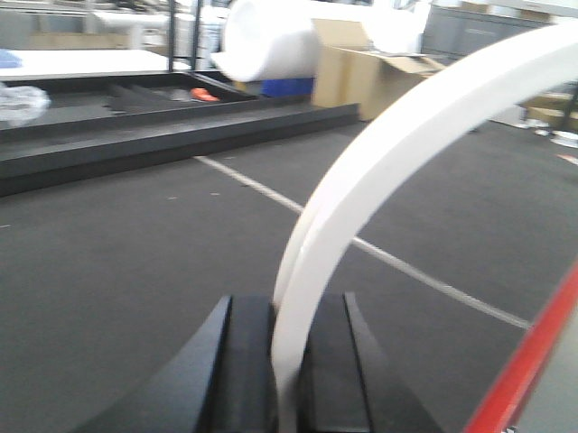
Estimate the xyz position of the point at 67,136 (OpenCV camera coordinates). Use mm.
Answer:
(-493, -138, 1051)

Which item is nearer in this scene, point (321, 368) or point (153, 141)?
point (321, 368)

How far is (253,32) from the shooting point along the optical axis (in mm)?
1863

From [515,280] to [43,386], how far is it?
0.790 metres

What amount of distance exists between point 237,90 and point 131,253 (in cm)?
137.0

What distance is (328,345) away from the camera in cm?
9.7

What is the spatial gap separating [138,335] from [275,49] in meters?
1.425

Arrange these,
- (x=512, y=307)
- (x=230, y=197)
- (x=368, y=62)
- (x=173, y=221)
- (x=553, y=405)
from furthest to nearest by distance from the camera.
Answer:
1. (x=368, y=62)
2. (x=230, y=197)
3. (x=173, y=221)
4. (x=512, y=307)
5. (x=553, y=405)

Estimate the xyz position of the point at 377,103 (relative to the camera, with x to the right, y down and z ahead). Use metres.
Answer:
(0.381, -0.366, 1.777)

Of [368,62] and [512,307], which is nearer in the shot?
[512,307]

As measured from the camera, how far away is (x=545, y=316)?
2.494ft

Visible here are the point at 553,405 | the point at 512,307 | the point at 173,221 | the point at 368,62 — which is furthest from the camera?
the point at 368,62

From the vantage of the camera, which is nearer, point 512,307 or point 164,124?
point 512,307

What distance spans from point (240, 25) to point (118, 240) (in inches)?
52.44

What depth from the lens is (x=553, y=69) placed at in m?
0.081

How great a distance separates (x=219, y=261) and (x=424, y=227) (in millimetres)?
475

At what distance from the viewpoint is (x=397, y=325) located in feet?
2.278

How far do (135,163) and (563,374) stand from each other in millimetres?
928

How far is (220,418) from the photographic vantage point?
84 millimetres

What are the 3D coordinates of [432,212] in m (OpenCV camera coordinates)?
(0.361, 0.039, 1.077)

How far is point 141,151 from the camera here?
1076 millimetres

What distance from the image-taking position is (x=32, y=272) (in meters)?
0.701

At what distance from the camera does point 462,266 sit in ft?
2.865
